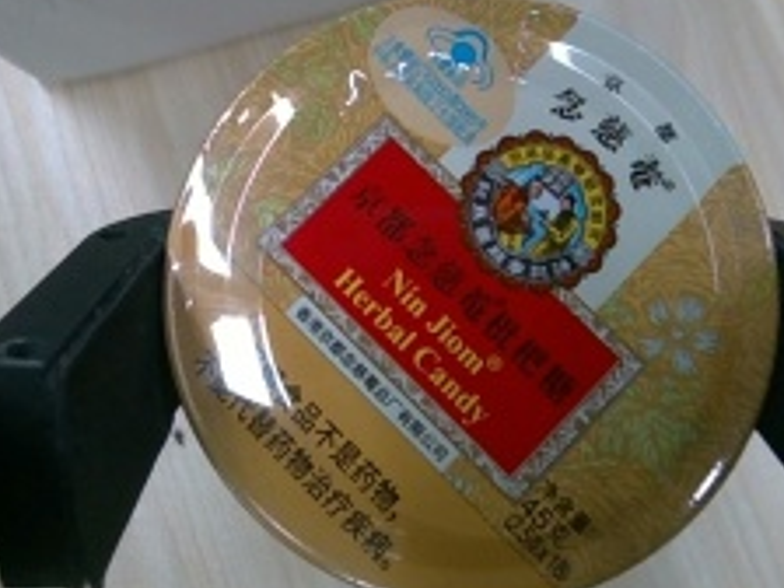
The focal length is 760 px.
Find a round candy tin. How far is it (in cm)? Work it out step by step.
Position in the image: (470, 302)
Endpoints: (169, 301), (775, 301)
Size in the image = 775 - 169 = 606 px
True size: about 6.4 cm
Distance = focal length * true size / size in the image = 760 * 6.4 / 606 = 8.0 cm
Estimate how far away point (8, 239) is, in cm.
20.9
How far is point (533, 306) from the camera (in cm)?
7.9
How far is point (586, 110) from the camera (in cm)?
8.0
